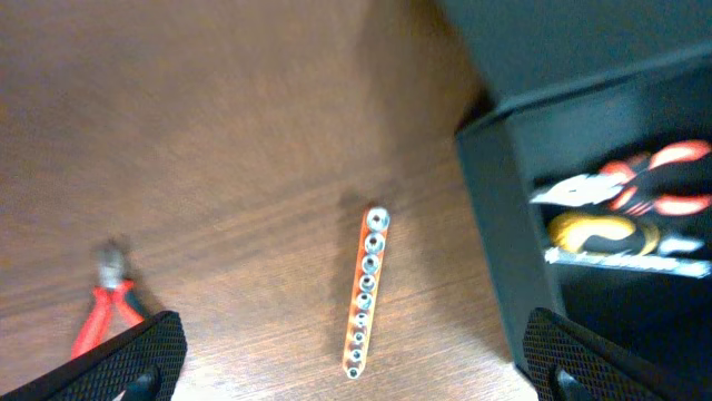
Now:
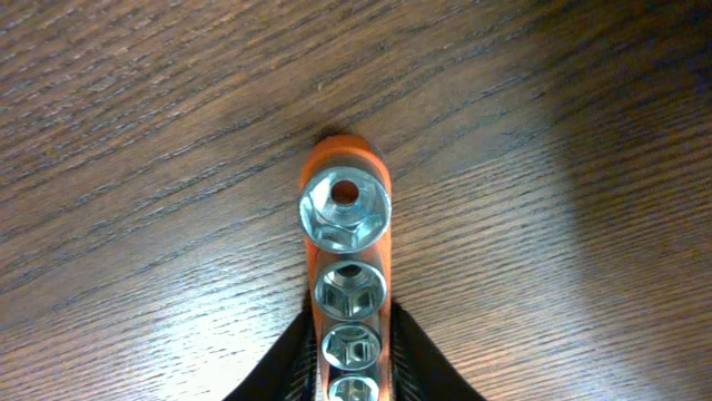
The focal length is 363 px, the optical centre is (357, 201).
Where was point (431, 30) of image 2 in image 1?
[379, 177]
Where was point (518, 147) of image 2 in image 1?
[405, 211]
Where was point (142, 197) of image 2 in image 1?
[287, 218]
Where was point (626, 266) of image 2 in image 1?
[445, 256]
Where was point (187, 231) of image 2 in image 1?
[299, 230]
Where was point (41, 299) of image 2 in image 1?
[239, 253]
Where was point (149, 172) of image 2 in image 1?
[292, 209]
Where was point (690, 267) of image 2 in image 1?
[467, 258]
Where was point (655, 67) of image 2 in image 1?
[441, 191]
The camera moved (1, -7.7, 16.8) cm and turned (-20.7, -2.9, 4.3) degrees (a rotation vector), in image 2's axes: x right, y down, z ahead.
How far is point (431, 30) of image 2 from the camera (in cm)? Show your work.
In image 1: (379, 177)
Lens distortion: small
Corrected for the turn = (379, 177) rotated by (20.7, 2.9, -4.3) degrees = (393, 33)
Parallax in x = 393 - 431 = -38 px
Pixels from centre = 393 - 357 = 36 px
Depth = (focal length * move right - pixels from centre * move ahead) / parallax = (363 * 1 - 36 * 16.8) / (-38) = (363 - 604.8) / (-38) = -241.8 / (-38) = 6.4 cm
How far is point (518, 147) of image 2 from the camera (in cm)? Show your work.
In image 1: (405, 211)
Lens distortion: small
Corrected for the turn = (405, 211) rotated by (20.7, 2.9, -4.3) degrees = (423, 70)
Parallax in x = 423 - 518 = -95 px
Pixels from centre = 423 - 357 = 66 px
Depth = (focal length * move right - pixels from centre * move ahead) / parallax = (363 * 1 - 66 * 16.8) / (-95) = (363 - 1108.8) / (-95) = -745.8 / (-95) = 7.9 cm
